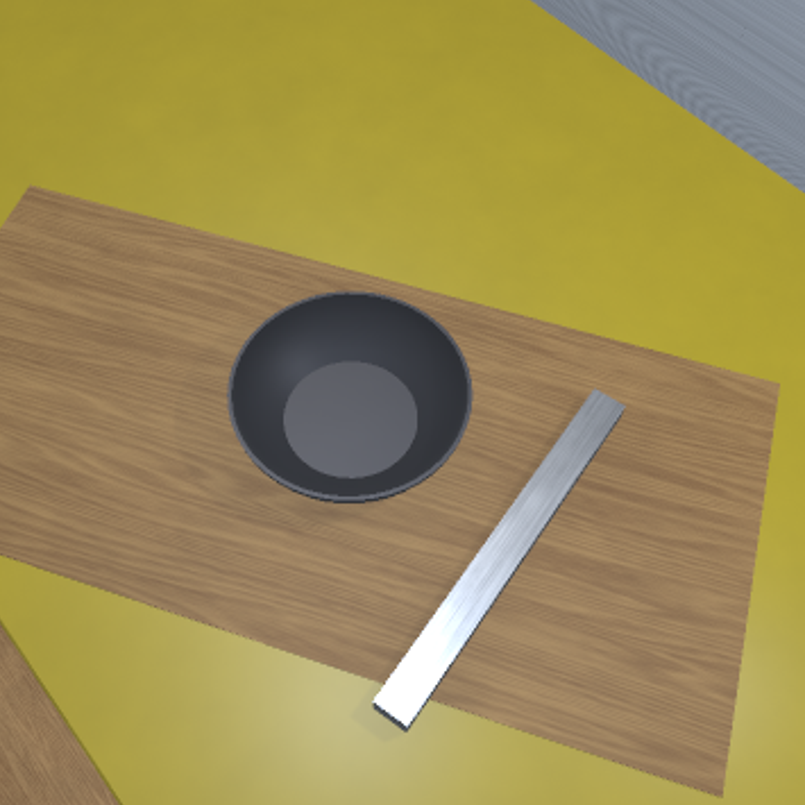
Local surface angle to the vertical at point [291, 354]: 49 deg
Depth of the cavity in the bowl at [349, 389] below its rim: 0.04 metres
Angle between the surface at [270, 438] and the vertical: 52 deg
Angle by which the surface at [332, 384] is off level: 0 deg
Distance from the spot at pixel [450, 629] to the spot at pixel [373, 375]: 0.20 metres
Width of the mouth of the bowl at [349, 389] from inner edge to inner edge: 0.16 metres
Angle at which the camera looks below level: 59 deg
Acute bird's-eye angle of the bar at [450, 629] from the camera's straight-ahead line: 32 deg
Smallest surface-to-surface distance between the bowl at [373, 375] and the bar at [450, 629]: 0.05 metres
